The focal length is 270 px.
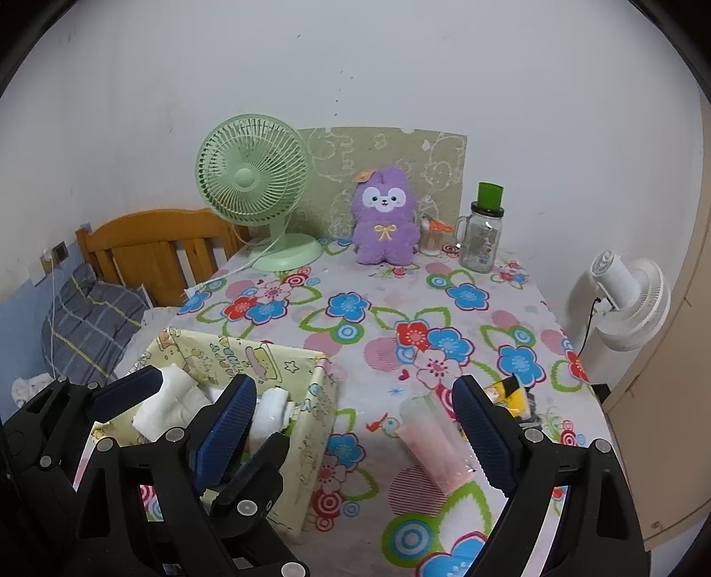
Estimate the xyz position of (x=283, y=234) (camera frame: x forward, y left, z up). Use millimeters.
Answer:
(588, 155, 157)

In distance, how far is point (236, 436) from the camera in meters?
0.085

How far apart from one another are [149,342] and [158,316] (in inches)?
4.75

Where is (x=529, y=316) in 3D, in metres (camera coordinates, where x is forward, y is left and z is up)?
(0.420, -0.318, -0.021)

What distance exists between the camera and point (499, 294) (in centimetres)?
47.6

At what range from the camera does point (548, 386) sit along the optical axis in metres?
0.295

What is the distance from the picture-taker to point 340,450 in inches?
9.98

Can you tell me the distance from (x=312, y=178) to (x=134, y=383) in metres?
0.615

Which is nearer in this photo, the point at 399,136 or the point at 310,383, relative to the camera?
the point at 310,383

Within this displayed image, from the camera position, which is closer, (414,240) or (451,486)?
(451,486)

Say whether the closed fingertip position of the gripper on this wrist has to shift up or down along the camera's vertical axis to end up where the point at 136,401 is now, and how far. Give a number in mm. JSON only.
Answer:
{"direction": "down", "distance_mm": 21}

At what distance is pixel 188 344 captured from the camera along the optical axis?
0.860 feet

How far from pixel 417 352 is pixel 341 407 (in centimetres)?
13.2

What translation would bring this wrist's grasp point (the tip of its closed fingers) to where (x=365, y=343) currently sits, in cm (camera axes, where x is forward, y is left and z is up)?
(25.4, -1.7, -1.8)

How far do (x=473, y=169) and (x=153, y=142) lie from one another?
0.913 m

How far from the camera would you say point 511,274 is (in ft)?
1.758

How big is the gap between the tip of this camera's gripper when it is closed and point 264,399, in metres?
0.159

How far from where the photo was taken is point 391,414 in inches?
11.38

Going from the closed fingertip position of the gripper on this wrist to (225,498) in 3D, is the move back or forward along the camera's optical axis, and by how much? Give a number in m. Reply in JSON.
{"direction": "back", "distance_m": 0.066}

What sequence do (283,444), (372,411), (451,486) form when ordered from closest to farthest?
(283,444)
(451,486)
(372,411)

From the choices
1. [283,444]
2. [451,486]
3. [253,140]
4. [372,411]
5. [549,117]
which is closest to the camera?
[283,444]

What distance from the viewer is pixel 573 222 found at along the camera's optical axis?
21.94 inches

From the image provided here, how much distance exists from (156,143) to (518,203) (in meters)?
1.043

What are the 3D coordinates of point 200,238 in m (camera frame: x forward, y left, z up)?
(0.706, 0.454, 0.196)

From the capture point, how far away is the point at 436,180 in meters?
0.582

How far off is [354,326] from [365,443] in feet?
0.625
